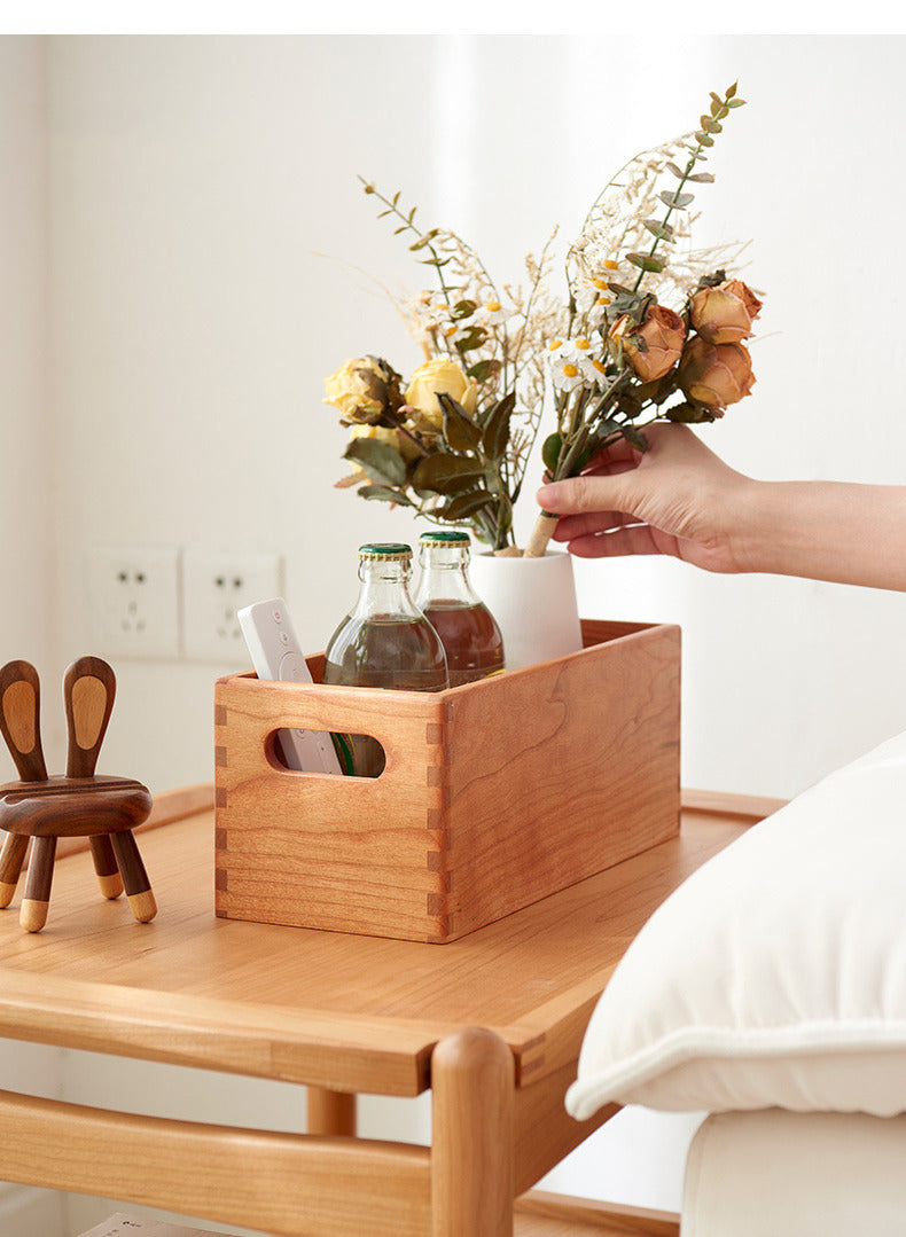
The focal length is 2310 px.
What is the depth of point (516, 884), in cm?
139.0
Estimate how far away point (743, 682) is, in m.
1.914
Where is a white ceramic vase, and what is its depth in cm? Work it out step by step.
Pixel: (530, 604)
Endpoints: (490, 553), (562, 656)
Size in pixels = sqrt((562 - 490)^2 + (656 - 553)^2) = 126 px
True size ≈ 8.0 cm
Depth = focal length * true size / size in pixels = 2310 * 8.0 / 126 = 146.7 cm
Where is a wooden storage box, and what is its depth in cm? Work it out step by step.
Pixel: (448, 792)
Endpoints: (218, 847), (678, 733)
Size in pixels = sqrt((678 - 218)^2 + (847 - 733)^2) = 474 px
True size ≈ 28.0 cm
Depth = focal length * true size / size in pixels = 2310 * 28.0 / 474 = 136.5 cm
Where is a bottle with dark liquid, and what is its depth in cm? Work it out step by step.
Pixel: (384, 641)
Endpoints: (376, 774), (391, 542)
Size in pixels = sqrt((391 - 376)^2 + (774 - 542)^2) = 232 px
True size ≈ 13.7 cm
Depth = focal length * true size / size in pixels = 2310 * 13.7 / 232 = 136.4 cm
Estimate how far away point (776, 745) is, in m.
1.913
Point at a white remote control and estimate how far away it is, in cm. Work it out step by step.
Pixel: (286, 670)
Endpoints: (258, 601), (318, 772)
Size in pixels = sqrt((318 - 258)^2 + (772 - 601)^2) = 181 px
True size ≈ 10.9 cm
Depth = focal length * true size / size in pixels = 2310 * 10.9 / 181 = 139.1 cm
